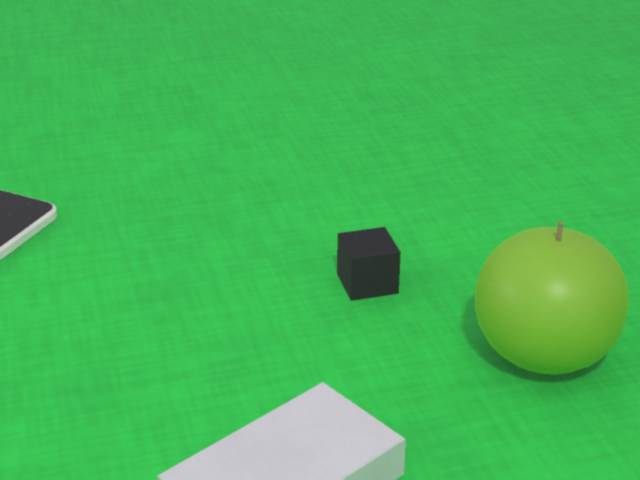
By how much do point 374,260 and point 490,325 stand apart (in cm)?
9.3

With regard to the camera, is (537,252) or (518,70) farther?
(518,70)

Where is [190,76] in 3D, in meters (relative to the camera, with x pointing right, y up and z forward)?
(-0.107, 0.135, 0.933)

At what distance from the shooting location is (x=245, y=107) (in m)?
0.881

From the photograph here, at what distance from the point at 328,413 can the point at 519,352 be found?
106mm

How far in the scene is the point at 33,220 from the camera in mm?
714

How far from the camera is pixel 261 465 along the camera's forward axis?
500 millimetres

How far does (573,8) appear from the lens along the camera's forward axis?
1076 mm

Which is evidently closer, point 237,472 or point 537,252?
point 237,472

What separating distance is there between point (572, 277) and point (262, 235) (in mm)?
228

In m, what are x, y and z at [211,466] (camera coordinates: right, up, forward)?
(-0.048, -0.100, 0.499)

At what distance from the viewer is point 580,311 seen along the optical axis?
1.807 ft

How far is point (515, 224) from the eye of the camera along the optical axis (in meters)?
0.727

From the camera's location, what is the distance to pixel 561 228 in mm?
565

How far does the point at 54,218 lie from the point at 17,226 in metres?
0.028

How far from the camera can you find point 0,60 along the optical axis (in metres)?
0.962

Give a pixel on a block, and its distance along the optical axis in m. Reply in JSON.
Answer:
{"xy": [368, 263], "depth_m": 0.641}

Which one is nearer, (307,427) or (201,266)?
(307,427)
